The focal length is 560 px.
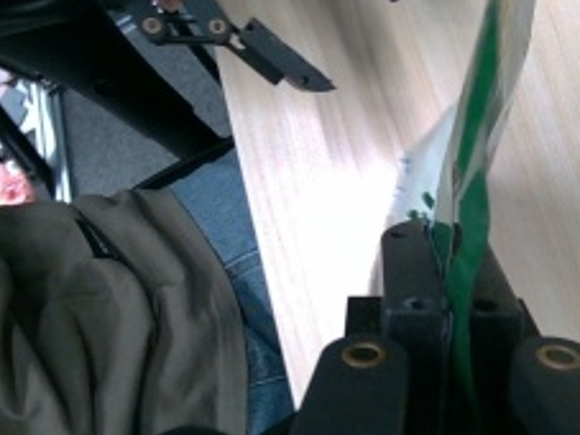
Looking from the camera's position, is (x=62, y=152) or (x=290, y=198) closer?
(x=290, y=198)

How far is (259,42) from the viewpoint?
206 mm

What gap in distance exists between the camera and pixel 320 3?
0.286 m

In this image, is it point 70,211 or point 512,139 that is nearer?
point 512,139

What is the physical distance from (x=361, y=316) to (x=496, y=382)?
0.025 metres

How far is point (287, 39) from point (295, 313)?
14.1 centimetres

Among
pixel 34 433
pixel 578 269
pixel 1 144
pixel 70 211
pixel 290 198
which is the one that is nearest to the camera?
pixel 578 269

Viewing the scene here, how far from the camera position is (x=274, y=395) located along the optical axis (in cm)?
37.0

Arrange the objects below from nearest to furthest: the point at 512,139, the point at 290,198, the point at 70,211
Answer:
1. the point at 512,139
2. the point at 290,198
3. the point at 70,211

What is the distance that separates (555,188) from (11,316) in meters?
0.337

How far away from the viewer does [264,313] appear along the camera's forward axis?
385 millimetres

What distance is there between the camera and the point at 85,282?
0.397m

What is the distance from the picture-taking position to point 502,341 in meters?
0.075

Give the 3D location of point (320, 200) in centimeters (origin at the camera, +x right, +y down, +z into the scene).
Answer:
(1.5, -0.8, 26.6)

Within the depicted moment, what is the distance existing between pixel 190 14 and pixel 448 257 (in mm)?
156

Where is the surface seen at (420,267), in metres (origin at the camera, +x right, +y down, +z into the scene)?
(0.022, 0.008, 0.090)

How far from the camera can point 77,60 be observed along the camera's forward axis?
0.451 m

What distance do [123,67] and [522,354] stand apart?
468 mm

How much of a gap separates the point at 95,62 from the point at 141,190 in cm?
10.7

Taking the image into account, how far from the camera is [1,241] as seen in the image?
16.87 inches

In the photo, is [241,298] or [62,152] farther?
[62,152]

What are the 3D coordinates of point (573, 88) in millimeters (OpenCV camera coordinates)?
(115, -53, 212)

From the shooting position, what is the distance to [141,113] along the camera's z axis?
530 millimetres
